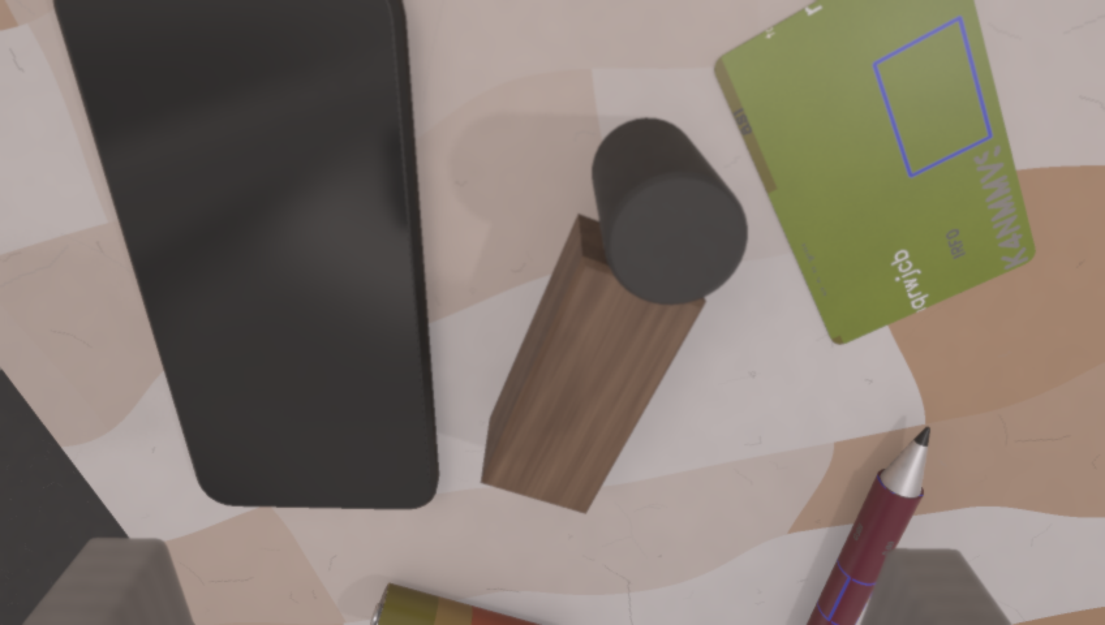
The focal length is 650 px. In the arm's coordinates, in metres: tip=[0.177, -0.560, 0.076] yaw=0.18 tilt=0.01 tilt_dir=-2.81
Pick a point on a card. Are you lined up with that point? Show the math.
Card: pixel (881, 154)
Where the gripper would land: (539, 354)
Error right in the picture ≈ 0.081 m
Error up in the picture ≈ 0.040 m
Picture right, in the arm's axes = (cos(yaw), sin(yaw)) = (cos(0.18), sin(0.18)) = (0.984, 0.179)
Picture up, in the arm's axes = (-sin(yaw), cos(yaw)) = (-0.179, 0.984)
Move = error right · picture right + error up · picture up = 0.081 · (0.984, 0.179) + 0.040 · (-0.179, 0.984) = (0.073, 0.054) m
Goal = tip + move = (0.177, -0.560) + (0.073, 0.054) = (0.250, -0.506) m
Length of the move = √(0.073² + 0.054²) = 0.091 m
Lined up (within 0.02 m)? 0.091 ≥ 0.02, so no
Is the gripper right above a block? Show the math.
Block: pixel (580, 378)
Where the gripper would land: (539, 354)
Error right in the picture ≈ 0.010 m
Error up in the picture ≈ -0.006 m
Picture right, in the arm's axes = (cos(yaw), sin(yaw)) = (cos(0.18), sin(0.18)) = (0.984, 0.179)
Picture up, in the arm's axes = (-sin(yaw), cos(yaw)) = (-0.179, 0.984)
Move = error right · picture right + error up · picture up = 0.010 · (0.984, 0.179) + (-0.006) · (-0.179, 0.984) = (0.011, -0.004) m
Goal = tip + move = (0.177, -0.560) + (0.011, -0.004) = (0.188, -0.564) m
Length of the move = √(0.011² + (-0.004)²) = 0.012 m
Lined up (within 0.02 m)? 0.012 < 0.02, so yes
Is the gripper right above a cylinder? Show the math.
Cylinder: pixel (665, 214)
Where the gripper would land: (539, 354)
Error right in the picture ≈ 0.021 m
Error up in the picture ≈ 0.040 m
Picture right, in the arm's axes = (cos(yaw), sin(yaw)) = (cos(0.18), sin(0.18)) = (0.984, 0.179)
Picture up, in the arm's axes = (-sin(yaw), cos(yaw)) = (-0.179, 0.984)
Move = error right · picture right + error up · picture up = 0.021 · (0.984, 0.179) + 0.040 · (-0.179, 0.984) = (0.014, 0.043) m
Goal = tip + move = (0.177, -0.560) + (0.014, 0.043) = (0.191, -0.517) m
Length of the move = √(0.014² + 0.043²) = 0.045 m
Lined up (within 0.02 m)? 0.045 ≥ 0.02, so no
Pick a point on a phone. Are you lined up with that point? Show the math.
Phone: pixel (272, 236)
Where the gripper would land: (539, 354)
Error right in the picture ≈ -0.065 m
Error up in the picture ≈ 0.018 m
Picture right, in the arm's axes = (cos(yaw), sin(yaw)) = (cos(0.18), sin(0.18)) = (0.984, 0.179)
Picture up, in the arm's axes = (-sin(yaw), cos(yaw)) = (-0.179, 0.984)
Move = error right · picture right + error up · picture up = -0.065 · (0.984, 0.179) + 0.018 · (-0.179, 0.984) = (-0.067, 0.006) m
Goal = tip + move = (0.177, -0.560) + (-0.067, 0.006) = (0.110, -0.554) m
Length of the move = √((-0.067)² + 0.006²) = 0.067 m
Lined up (within 0.02 m)? 0.067 ≥ 0.02, so no
